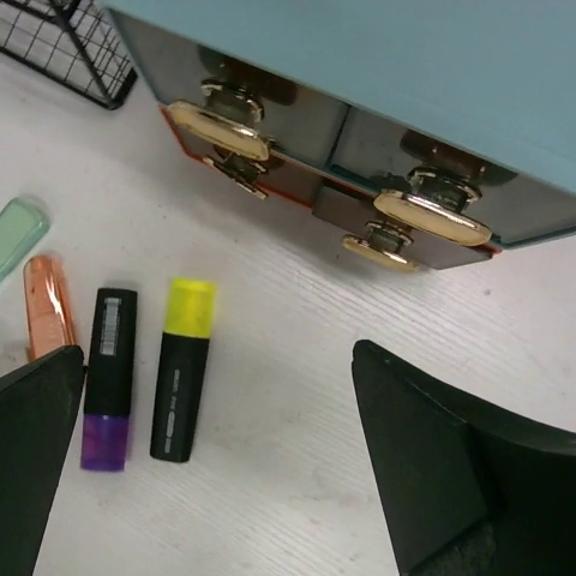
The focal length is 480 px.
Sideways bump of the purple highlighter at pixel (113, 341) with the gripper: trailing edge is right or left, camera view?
right
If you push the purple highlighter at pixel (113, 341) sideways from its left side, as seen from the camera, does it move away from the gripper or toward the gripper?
toward the gripper
